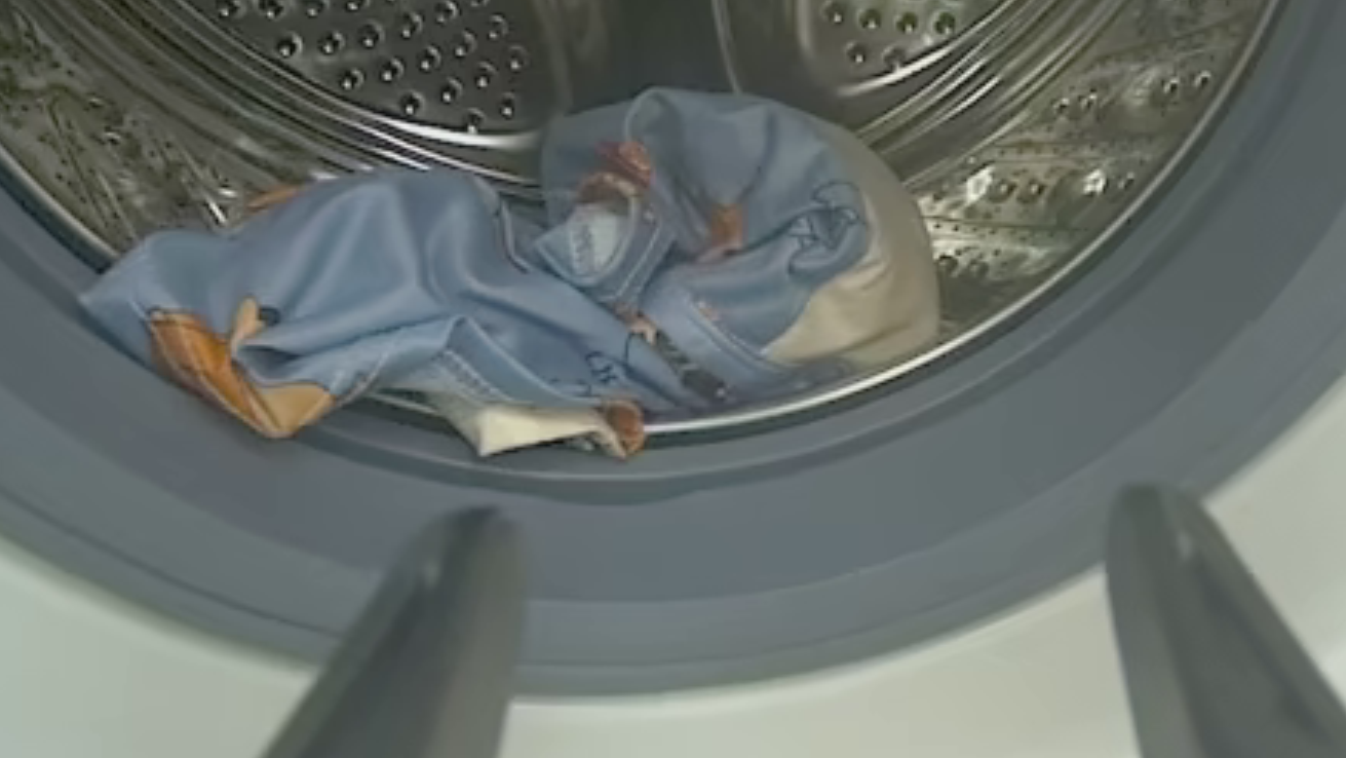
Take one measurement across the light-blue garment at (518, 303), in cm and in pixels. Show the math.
Actual size: about 18.1 cm
Endpoints: (199, 390), (906, 198)
Apparent size = sqrt((906 - 199)^2 + (390 - 198)^2) = 733 px
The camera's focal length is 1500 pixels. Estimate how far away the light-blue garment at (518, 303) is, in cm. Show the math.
Distance from the camera = focal length * actual size / apparent size = 1500 * 18.1 / 733 = 37.0 cm
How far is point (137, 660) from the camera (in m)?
0.30
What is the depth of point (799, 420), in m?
0.39
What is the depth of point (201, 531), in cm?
28.9
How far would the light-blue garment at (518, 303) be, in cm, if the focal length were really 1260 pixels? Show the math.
Distance from the camera = focal length * actual size / apparent size = 1260 * 18.1 / 733 = 31.1 cm
